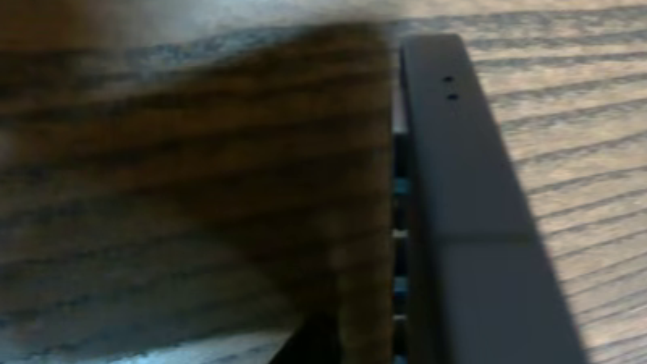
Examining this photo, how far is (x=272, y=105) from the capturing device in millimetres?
80

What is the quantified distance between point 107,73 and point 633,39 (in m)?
0.10

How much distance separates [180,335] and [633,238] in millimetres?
121

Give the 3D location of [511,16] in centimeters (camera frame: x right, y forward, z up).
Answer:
(3.4, 8.9, 3.0)

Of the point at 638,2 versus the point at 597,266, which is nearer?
the point at 638,2

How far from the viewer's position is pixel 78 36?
0.07 m

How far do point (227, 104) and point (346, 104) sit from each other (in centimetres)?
1.9

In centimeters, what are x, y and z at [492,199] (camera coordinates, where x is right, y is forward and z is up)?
(1.3, 4.1, -0.1)

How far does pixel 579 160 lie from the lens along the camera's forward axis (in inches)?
4.50

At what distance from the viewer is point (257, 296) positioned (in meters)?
0.10

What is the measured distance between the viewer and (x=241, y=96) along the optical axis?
77 mm

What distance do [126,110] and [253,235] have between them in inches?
1.11

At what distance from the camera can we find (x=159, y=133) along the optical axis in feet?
0.25

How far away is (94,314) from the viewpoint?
3.32 inches

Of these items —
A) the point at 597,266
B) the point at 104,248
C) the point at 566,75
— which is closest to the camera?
the point at 104,248

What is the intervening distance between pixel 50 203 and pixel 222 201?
0.02 m

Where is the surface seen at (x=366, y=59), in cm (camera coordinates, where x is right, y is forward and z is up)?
(0.7, 8.2, 1.9)

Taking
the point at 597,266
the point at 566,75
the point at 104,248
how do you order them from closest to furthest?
the point at 104,248 → the point at 566,75 → the point at 597,266

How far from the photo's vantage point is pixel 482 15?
87 millimetres

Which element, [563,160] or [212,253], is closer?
[212,253]

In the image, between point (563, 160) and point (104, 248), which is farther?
point (563, 160)

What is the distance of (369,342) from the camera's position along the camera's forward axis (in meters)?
0.11

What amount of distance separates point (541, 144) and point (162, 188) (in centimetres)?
7.5
